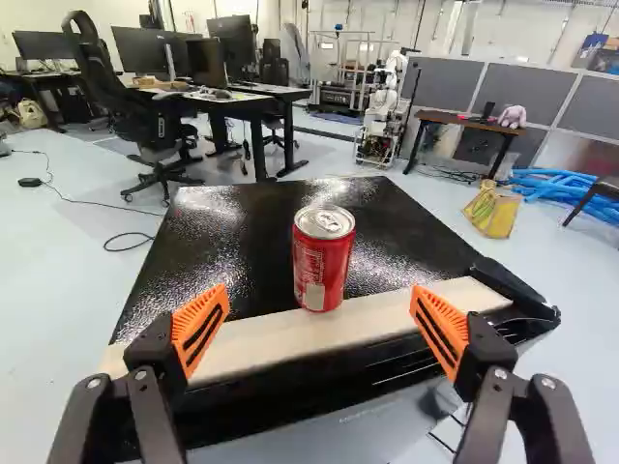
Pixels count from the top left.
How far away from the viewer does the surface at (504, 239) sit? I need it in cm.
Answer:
183.9 cm
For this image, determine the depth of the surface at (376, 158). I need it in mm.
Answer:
2763 mm
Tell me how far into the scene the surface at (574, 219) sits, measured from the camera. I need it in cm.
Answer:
216.9 cm
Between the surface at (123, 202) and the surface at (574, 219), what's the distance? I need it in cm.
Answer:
410.6 cm
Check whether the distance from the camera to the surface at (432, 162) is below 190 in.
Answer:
yes
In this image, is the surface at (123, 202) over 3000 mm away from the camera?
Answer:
no
